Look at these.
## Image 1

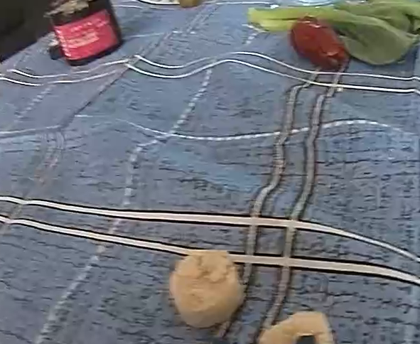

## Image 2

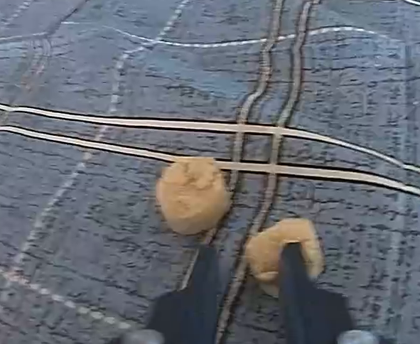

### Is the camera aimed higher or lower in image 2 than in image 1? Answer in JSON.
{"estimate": "lower"}

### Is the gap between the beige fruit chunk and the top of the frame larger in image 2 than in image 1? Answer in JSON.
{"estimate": "no"}

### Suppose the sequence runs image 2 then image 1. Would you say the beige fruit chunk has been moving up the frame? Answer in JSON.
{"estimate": "no"}

